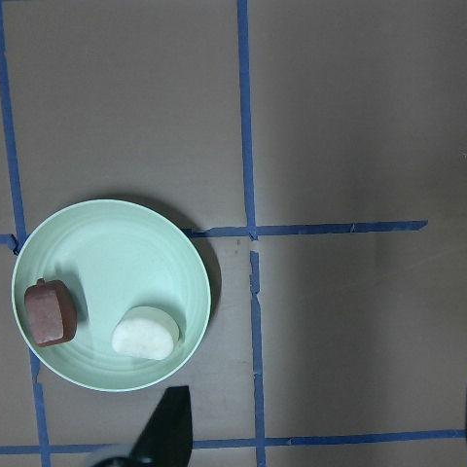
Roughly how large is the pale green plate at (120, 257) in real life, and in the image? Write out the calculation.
Physical size: about 19.9 cm
Edge pixels: (12, 295), (209, 295)
Size in the image = 209 - 12 = 197 px
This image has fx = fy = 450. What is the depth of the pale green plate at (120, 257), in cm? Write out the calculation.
Distance = focal length * physical size / size in the image = 450 * 19.9 / 197 = 45.5 cm
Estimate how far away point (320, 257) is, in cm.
48.0
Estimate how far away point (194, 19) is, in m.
0.445
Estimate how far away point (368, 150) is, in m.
0.466
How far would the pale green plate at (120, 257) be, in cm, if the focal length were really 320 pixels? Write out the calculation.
Distance = focal length * physical size / size in the image = 320 * 19.9 / 197 = 32.3 cm
